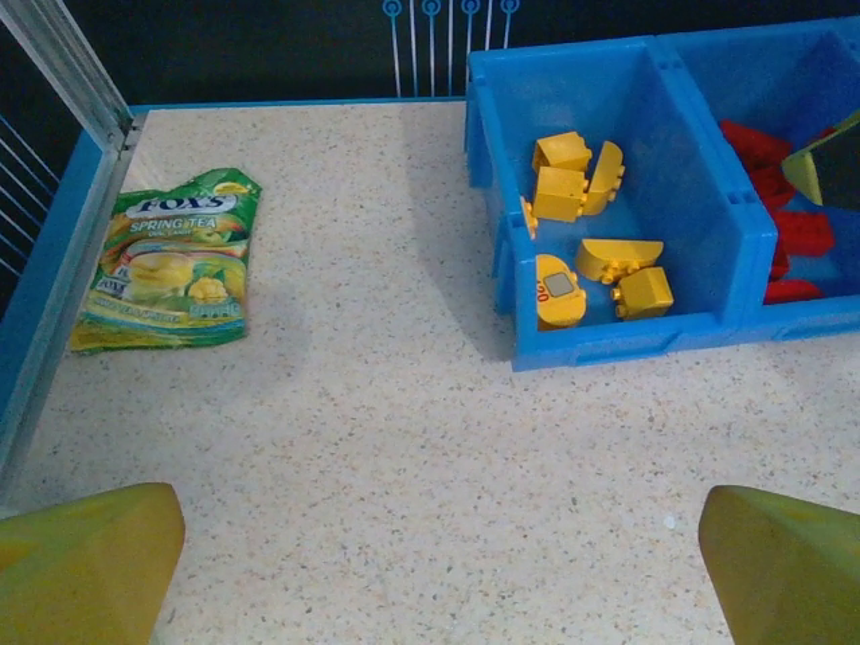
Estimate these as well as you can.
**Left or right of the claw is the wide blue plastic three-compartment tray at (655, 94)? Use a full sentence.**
In the photo, the wide blue plastic three-compartment tray at (655, 94) is found to the right of the gripper.

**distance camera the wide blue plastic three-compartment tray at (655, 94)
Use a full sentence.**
The camera is separated from the wide blue plastic three-compartment tray at (655, 94) by 0.399 m.

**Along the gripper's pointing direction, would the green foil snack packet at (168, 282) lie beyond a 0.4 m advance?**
nope

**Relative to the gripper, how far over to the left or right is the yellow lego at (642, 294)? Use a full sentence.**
Lining my fingers up with the yellow lego at (642, 294) takes a sideways move of 0.155 m to the right.

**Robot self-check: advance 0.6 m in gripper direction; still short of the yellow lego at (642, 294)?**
nope

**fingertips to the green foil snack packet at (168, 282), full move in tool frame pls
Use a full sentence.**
It's 0.215 m to the left, 0.088 m down and 0.312 m forward in the gripper's frame.

